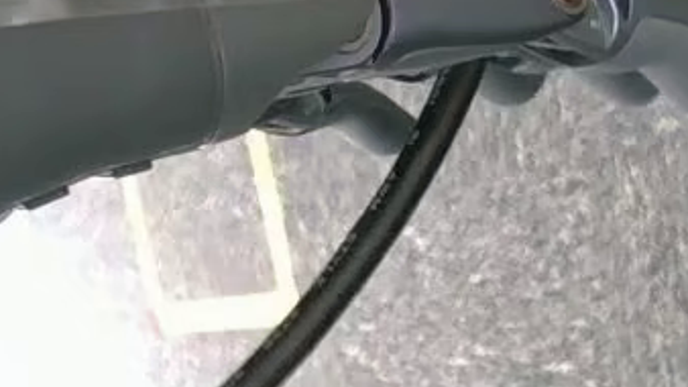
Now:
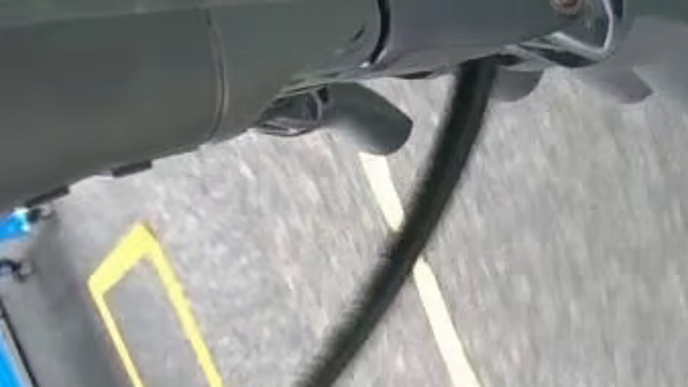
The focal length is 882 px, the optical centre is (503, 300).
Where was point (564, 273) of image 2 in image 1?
out of view
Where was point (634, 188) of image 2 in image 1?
out of view
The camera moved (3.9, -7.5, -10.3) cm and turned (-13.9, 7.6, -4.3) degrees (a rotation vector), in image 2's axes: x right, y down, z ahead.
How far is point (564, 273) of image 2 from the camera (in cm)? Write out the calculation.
Match in image 1: out of view, so can't triangulate
Depth ≈ 47.6 cm
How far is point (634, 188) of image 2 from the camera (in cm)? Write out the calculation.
Match in image 1: out of view, so can't triangulate
Depth ≈ 43.2 cm
